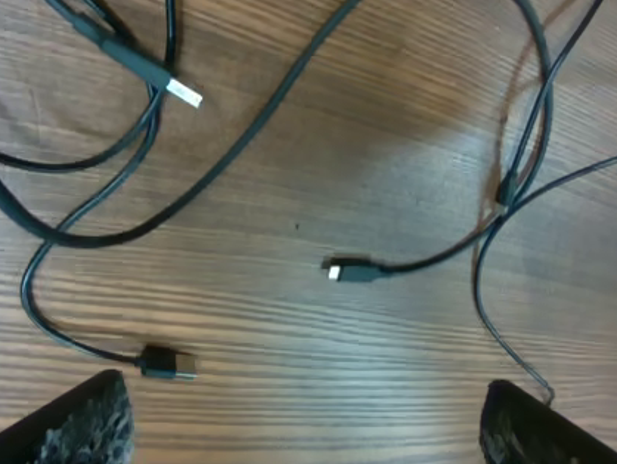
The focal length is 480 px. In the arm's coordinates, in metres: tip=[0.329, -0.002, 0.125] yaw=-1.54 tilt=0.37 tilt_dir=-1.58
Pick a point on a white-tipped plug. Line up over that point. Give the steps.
White-tipped plug: pixel (182, 95)
Where the gripper would land: (196, 169)
Error right in the picture ~ -0.003 m
Error up in the picture ~ 0.033 m
Picture right, in the arm's axes = (cos(yaw), sin(yaw)) = (cos(-1.54), sin(-1.54)) = (0.031, -1.000)
Picture up, in the arm's axes = (-sin(yaw), cos(yaw)) = (1.000, 0.031)
Move = error right * picture right + error up * picture up = -0.003 * (0.031, -1.000) + 0.033 * (1.000, 0.031) = (0.033, 0.004) m
Goal = tip + move = (0.329, -0.002) + (0.033, 0.004) = (0.362, 0.002) m
Length of the move = sqrt(0.033**2 + 0.004**2) = 0.033 m
Already lined up (within 0.02 m)? 0.033 >= 0.02, so no
